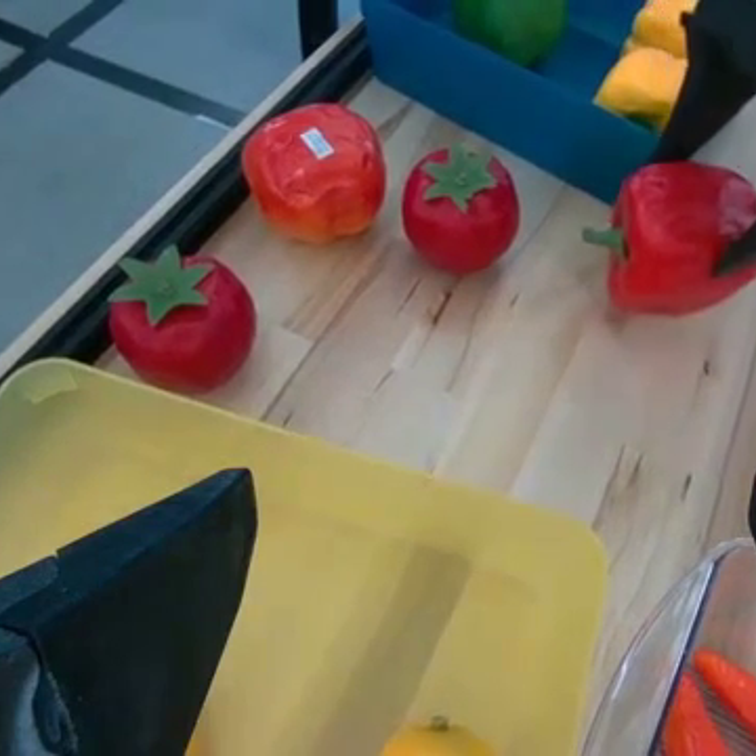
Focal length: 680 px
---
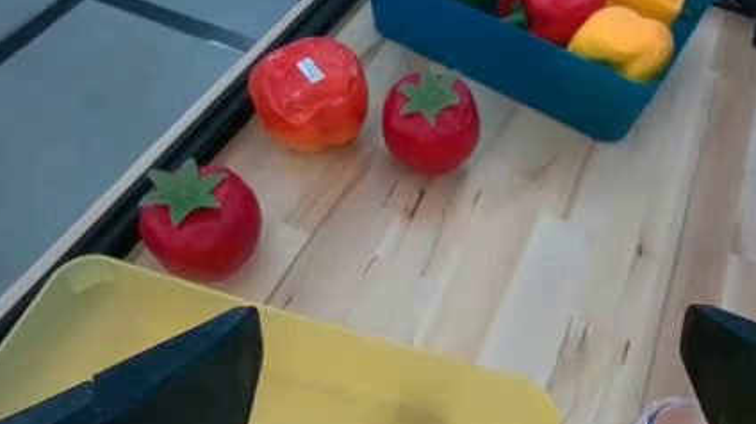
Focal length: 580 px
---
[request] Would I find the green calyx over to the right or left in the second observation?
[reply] Left.
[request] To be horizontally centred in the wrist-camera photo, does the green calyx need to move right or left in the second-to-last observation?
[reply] Right.
